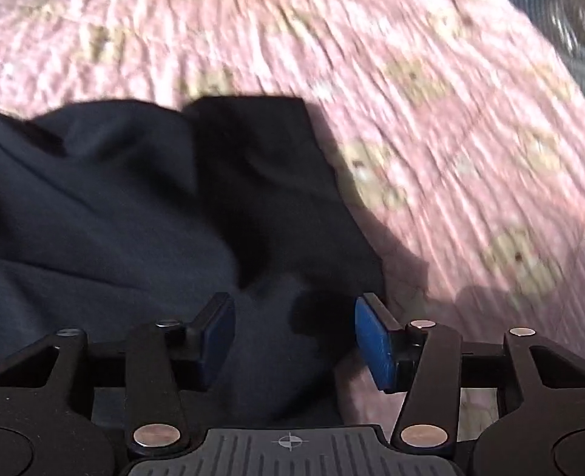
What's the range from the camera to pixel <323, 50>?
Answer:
about 38.4 cm
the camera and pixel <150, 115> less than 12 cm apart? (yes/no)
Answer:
no
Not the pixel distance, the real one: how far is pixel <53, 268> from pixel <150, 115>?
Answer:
about 12.3 cm
